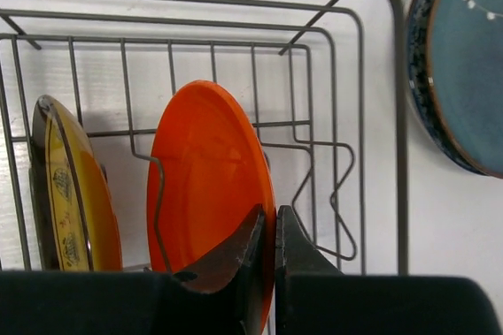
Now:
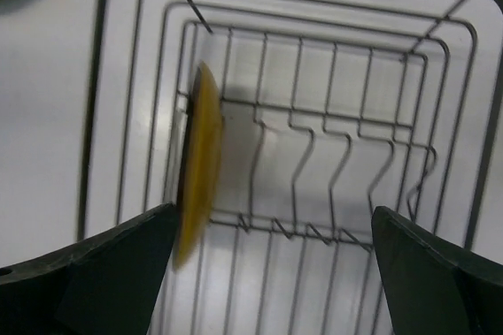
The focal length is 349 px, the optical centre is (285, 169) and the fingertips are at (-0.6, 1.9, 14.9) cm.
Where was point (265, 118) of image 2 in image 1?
[147, 148]
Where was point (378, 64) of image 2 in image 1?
[261, 61]
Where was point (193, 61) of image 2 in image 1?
[23, 91]
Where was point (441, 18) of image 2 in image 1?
[325, 8]
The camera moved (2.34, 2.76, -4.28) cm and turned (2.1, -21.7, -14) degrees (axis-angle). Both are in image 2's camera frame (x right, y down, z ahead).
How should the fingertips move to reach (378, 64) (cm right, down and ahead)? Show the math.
In image 1: (261, 61)
Lens distortion: small
With the camera's turn undone = (261, 61) rotated by (-2.1, 21.7, 14) degrees = (423, 83)
Disparity in x = 423 - 378 = 45 px
Pixels from centre = 423 - 285 = 138 px
Depth = (focal length * move right - pixels from centre * move ahead) / disparity = (349 * 2.34 - 138 * (-4.28)) / 45 = (816.66 - (-590.64)) / 45 = 1407.3 / 45 = 31.3 cm
Right of the camera = (x - centre x) * depth / focal length = (378 - 285) * 31.3 / 349 = 8.3 cm
Down from the camera = (y - centre y) * depth / focal length = (64 - 169) * 31.3 / 349 = -9.4 cm
From the fingertips = (right, down, depth) - fingertips = (8.3, -9.4, 31.3) - (-0.6, 1.9, 14.9) = (8.9, -11.3, 16.4) cm
Would the fingertips close on that exact spot? no
